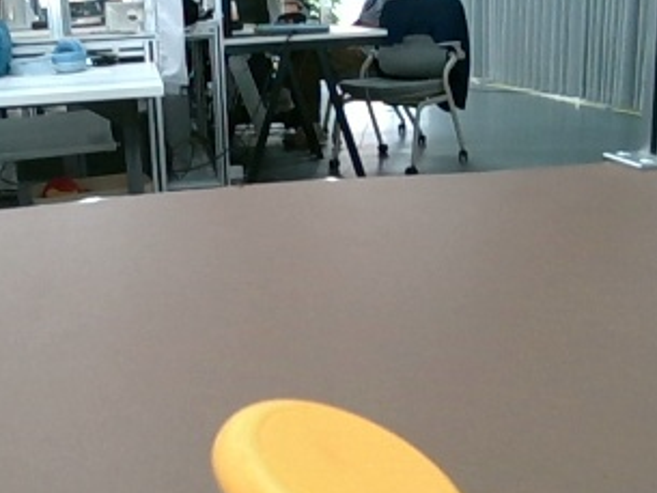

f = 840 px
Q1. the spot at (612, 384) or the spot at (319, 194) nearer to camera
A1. the spot at (612, 384)

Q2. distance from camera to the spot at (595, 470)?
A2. 271 mm

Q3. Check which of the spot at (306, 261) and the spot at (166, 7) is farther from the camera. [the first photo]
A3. the spot at (166, 7)

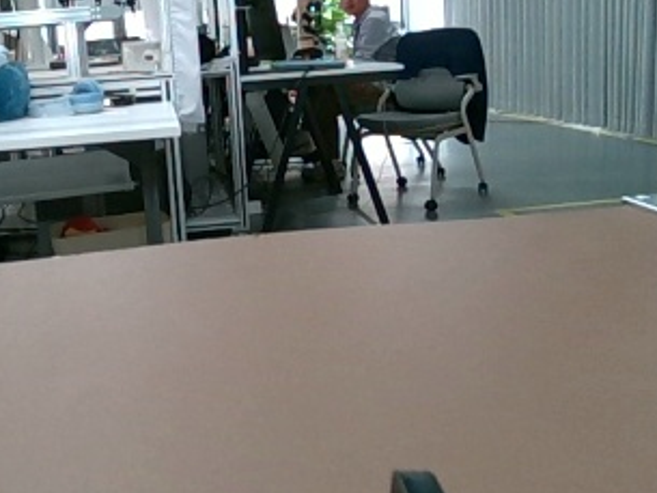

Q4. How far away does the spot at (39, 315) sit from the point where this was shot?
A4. 470 mm

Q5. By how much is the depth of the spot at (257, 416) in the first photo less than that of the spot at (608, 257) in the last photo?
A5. 408 mm

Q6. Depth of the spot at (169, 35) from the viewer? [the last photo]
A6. 2231 mm

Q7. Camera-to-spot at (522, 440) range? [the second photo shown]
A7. 328 mm

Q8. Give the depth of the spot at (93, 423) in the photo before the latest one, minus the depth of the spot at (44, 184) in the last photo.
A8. -1869 mm

